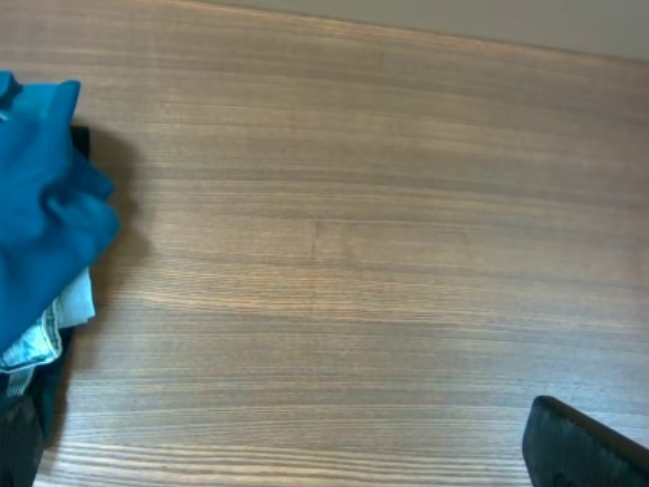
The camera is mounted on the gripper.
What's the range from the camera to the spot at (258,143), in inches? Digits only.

21.3

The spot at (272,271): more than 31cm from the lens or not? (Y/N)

Y

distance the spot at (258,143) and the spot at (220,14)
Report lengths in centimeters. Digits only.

18.1

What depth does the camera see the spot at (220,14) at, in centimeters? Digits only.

59.1

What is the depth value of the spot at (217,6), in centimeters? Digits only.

59.5

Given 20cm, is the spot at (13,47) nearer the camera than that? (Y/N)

N

